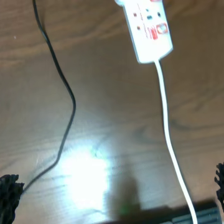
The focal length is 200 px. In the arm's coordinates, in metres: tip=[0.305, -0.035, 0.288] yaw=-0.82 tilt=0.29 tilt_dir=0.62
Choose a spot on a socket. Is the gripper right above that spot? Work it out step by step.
Socket: at (148, 25)
Going straight down, the gripper lands at: (104, 107)
Gap right in the picture ≈ 0.074 m
Gap up in the picture ≈ 0.144 m
Picture right, in the arm's axes = (cos(yaw), sin(yaw)) = (cos(-0.82), sin(-0.82)) = (0.682, -0.731)
Picture up, in the arm's axes = (-sin(yaw), cos(yaw)) = (0.731, 0.682)
Move = gap right * picture right + gap up * picture up = 0.074 * (0.682, -0.731) + 0.144 * (0.731, 0.682) = (0.156, 0.044) m
Goal = tip + move = (0.305, -0.035) + (0.156, 0.044) = (0.461, 0.009) m
Length of the move = sqrt(0.156^2 + 0.044^2) = 0.162 m
Lined up (within 0.02 m)? 0.162 >= 0.02, so no
